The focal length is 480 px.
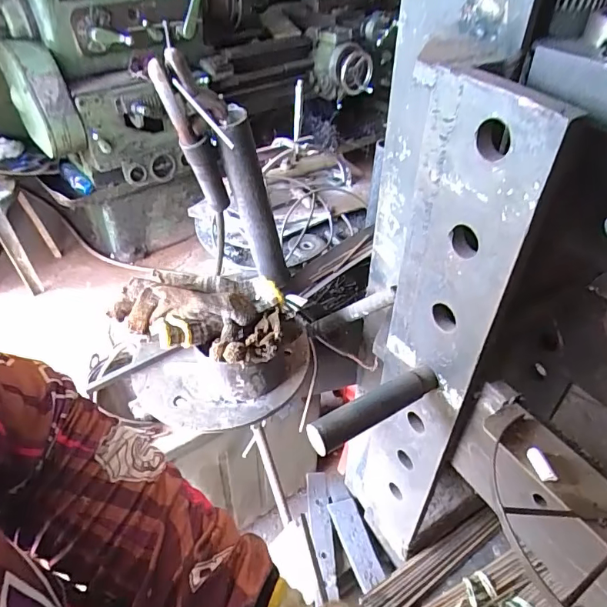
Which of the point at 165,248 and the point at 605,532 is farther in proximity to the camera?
the point at 165,248

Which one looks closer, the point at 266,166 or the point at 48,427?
the point at 48,427

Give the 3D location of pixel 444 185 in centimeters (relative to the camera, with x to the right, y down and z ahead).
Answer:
(12.6, -10.6, 42.5)

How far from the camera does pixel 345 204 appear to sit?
102.1cm

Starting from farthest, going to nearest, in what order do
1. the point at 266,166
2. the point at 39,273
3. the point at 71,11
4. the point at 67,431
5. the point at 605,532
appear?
1. the point at 39,273
2. the point at 71,11
3. the point at 266,166
4. the point at 605,532
5. the point at 67,431

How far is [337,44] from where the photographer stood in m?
2.490

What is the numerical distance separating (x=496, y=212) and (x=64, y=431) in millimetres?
355

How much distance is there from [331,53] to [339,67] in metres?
0.079

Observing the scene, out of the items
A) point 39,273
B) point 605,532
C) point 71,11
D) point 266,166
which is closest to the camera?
point 605,532

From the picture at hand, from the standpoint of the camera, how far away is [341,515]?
1069 millimetres

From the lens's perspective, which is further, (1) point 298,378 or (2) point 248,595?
(1) point 298,378

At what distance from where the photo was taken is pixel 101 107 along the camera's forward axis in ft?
5.959

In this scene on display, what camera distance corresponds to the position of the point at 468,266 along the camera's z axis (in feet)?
1.430

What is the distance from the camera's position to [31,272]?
205.0 cm

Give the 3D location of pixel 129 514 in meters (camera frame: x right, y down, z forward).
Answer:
(-0.106, 0.129, 0.292)

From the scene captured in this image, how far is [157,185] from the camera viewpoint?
212.9 cm

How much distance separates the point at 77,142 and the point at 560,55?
1756mm

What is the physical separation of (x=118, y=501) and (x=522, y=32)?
0.482 m

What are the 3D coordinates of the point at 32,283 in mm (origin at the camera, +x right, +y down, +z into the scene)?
(-1173, -87, 2067)

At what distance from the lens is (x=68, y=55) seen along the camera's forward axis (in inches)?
69.90

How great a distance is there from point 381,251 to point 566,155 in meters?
0.250

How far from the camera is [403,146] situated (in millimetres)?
566

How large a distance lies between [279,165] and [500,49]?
66.9cm
